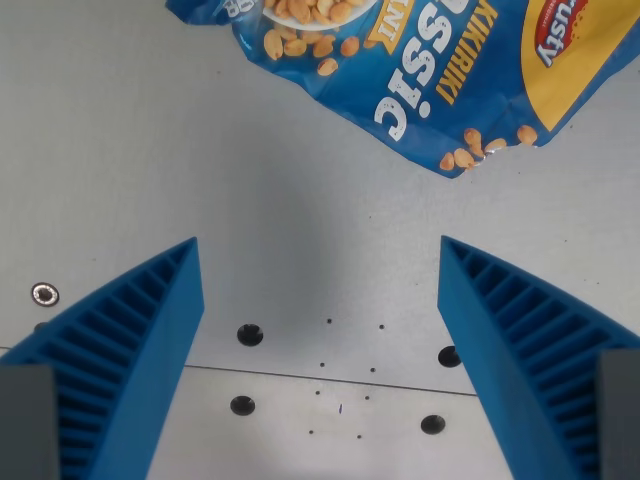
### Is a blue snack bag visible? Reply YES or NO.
YES

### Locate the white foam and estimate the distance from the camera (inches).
not in this picture

